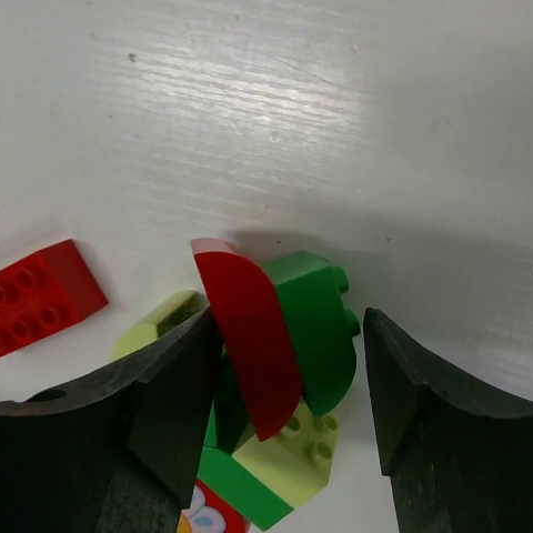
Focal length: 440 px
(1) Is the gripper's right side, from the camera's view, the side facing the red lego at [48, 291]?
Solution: No
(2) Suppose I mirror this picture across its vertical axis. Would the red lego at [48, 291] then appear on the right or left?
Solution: Right
